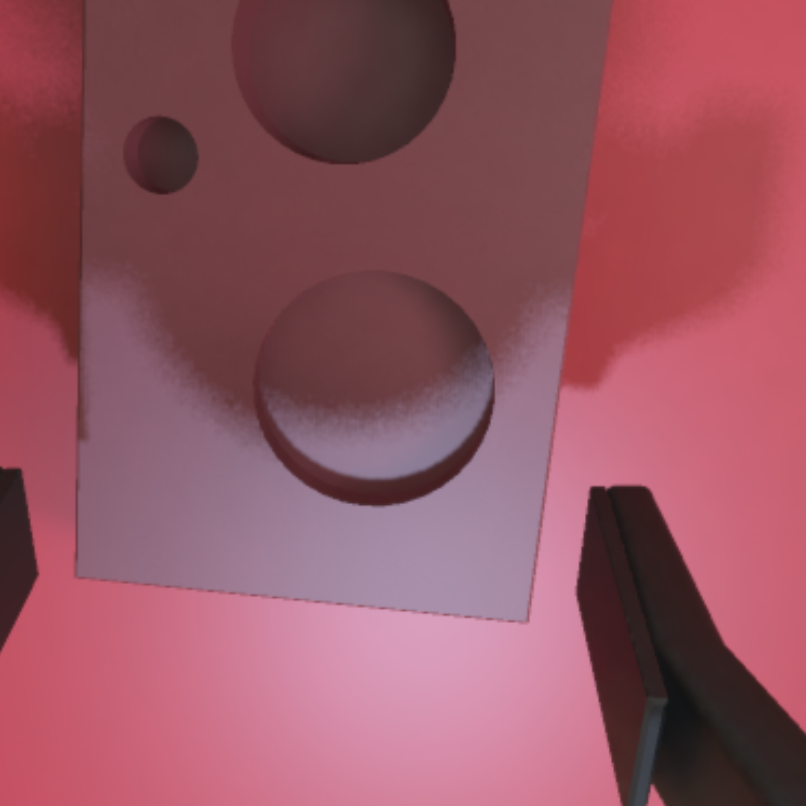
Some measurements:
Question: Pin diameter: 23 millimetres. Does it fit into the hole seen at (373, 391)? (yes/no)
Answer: yes

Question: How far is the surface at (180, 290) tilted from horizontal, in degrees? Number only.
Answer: 0

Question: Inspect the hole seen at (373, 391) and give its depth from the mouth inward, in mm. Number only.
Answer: 5

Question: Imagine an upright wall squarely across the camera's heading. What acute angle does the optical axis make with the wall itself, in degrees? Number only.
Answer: 14

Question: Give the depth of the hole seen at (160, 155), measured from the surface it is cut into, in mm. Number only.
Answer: 8

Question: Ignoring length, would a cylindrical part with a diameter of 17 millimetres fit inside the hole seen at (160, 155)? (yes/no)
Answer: no

